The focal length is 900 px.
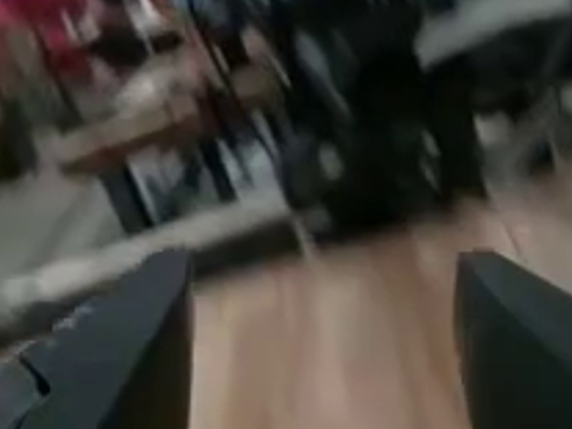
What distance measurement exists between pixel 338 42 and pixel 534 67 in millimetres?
137

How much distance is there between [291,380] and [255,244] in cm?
24.5

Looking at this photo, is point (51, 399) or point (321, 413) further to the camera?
point (321, 413)

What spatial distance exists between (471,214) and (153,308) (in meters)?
0.66

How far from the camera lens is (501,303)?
9.1 centimetres

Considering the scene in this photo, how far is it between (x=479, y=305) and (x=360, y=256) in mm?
635

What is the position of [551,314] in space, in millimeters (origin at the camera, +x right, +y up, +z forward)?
(25, -9, 88)

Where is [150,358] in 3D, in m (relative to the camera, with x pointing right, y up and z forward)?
(-0.012, -0.012, 0.077)

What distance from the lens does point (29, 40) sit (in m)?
5.05

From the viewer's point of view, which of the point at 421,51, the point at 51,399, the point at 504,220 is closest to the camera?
the point at 51,399

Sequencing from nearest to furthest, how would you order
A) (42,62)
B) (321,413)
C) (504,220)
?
(321,413) < (504,220) < (42,62)

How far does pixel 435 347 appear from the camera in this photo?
1.823 feet

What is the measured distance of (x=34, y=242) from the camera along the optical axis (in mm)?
4684

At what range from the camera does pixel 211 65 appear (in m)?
2.14

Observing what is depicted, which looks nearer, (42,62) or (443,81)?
(443,81)

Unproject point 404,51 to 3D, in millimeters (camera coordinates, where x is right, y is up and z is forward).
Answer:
(76, 105, 571)

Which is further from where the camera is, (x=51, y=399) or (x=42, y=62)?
(x=42, y=62)

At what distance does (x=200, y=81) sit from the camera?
2019mm

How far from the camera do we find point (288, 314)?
0.68m

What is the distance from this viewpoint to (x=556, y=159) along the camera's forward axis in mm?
771

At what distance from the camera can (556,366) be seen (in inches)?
3.13

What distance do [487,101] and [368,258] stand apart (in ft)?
0.58

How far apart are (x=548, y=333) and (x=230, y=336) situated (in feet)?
1.98
